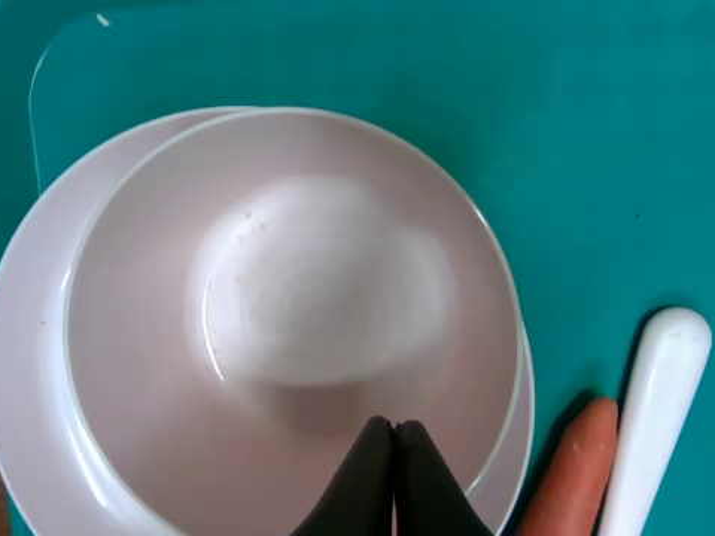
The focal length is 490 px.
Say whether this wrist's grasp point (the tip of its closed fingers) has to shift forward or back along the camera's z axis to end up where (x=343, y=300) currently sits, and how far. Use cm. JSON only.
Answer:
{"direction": "forward", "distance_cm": 6.8}

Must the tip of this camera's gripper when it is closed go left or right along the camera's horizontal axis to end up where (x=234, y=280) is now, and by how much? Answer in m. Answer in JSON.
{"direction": "left", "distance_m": 0.048}

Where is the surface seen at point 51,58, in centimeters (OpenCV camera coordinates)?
(-11.0, -7.6, 18.4)

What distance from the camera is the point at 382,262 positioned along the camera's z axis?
0.518 ft

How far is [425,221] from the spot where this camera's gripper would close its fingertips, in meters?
0.074

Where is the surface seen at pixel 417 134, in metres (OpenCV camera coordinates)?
(0.020, -0.044, 0.161)

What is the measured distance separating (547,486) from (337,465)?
0.070 metres

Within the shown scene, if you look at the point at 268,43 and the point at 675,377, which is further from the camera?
the point at 268,43

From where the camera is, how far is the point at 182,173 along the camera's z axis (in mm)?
150

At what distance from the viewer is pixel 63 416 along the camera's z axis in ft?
0.617

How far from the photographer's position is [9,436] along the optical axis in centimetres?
17.8

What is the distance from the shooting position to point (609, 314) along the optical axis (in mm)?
158

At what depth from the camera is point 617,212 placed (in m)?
0.154

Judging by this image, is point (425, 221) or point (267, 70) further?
point (267, 70)

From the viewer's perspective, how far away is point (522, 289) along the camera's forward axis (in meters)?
0.160

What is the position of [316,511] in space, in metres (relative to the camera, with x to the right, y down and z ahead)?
(-0.005, 0.030, 0.061)

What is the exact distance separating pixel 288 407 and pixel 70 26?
0.154 metres

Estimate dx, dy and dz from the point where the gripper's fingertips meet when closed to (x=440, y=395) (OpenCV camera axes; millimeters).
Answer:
(20, 7, 58)

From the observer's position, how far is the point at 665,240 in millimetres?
153

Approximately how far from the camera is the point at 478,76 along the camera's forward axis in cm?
15.5

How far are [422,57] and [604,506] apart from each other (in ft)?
0.531

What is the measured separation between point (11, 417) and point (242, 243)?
104 millimetres

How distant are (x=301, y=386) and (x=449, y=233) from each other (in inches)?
2.88

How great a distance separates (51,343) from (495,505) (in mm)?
165
